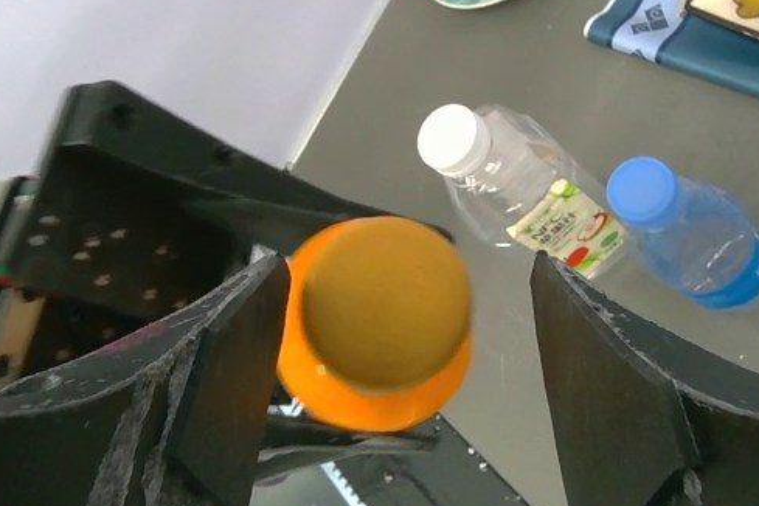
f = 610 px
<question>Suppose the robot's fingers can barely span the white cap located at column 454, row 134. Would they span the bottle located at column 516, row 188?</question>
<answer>No.</answer>
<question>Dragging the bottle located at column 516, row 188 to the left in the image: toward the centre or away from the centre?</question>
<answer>Toward the centre.</answer>
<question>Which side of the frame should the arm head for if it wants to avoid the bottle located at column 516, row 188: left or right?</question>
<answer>Left.</answer>
